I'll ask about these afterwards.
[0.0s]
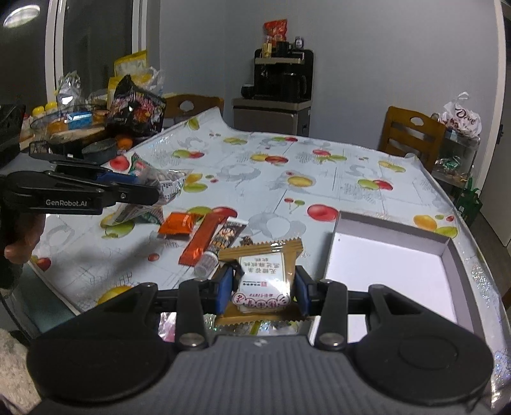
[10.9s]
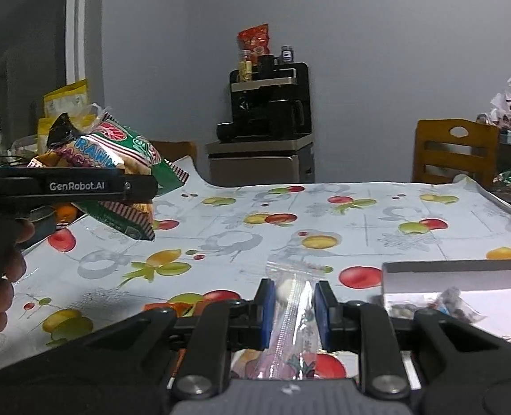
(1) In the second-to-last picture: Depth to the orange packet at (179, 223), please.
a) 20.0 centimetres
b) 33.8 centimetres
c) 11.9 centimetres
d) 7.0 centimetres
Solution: b
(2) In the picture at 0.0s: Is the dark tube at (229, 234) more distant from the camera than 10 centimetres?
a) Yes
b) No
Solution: a
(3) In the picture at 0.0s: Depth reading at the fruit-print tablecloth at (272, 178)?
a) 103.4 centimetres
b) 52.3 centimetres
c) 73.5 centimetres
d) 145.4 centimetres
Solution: b
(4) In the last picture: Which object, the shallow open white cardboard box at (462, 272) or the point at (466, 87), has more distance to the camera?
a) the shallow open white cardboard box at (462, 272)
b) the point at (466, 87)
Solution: b
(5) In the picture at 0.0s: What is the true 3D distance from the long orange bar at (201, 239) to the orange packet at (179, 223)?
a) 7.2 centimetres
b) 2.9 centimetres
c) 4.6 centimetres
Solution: c
